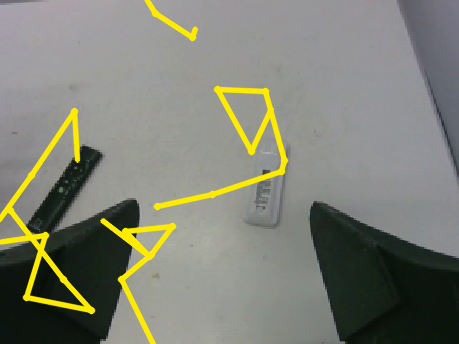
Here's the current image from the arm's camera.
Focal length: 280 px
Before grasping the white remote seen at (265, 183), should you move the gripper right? yes
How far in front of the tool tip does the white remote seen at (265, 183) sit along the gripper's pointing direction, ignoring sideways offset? 15.6 cm
